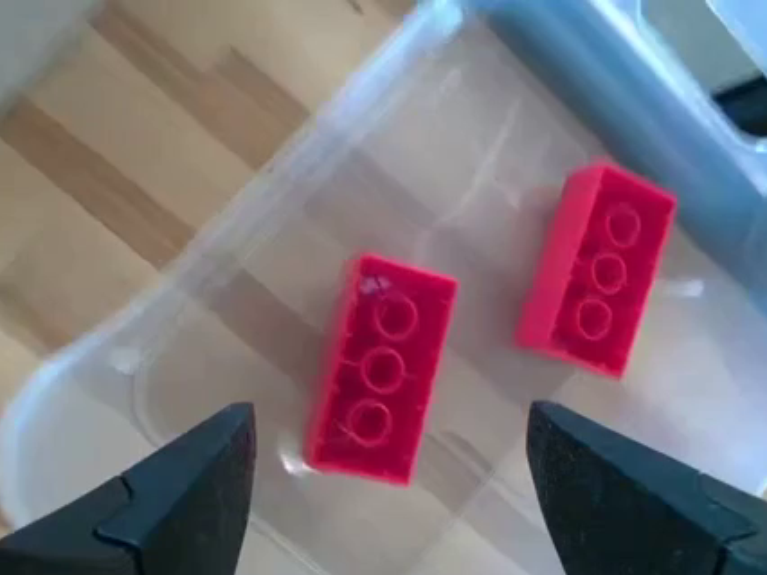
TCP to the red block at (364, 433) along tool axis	54 mm.
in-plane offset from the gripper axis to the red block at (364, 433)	Left 4 mm / down 35 mm.
